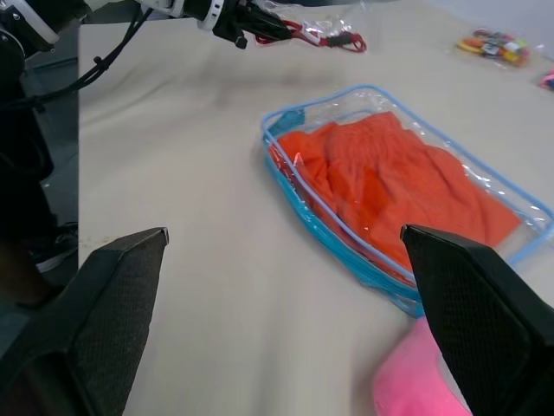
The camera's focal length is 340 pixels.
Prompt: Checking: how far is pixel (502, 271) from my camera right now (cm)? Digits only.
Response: 6.7

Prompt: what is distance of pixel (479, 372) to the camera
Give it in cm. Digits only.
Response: 6.6

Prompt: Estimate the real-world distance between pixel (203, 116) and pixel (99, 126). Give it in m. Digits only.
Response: 0.118

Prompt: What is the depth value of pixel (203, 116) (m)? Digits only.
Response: 0.410

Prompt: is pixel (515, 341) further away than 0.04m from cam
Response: yep

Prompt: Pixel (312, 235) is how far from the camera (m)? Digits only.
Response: 0.303

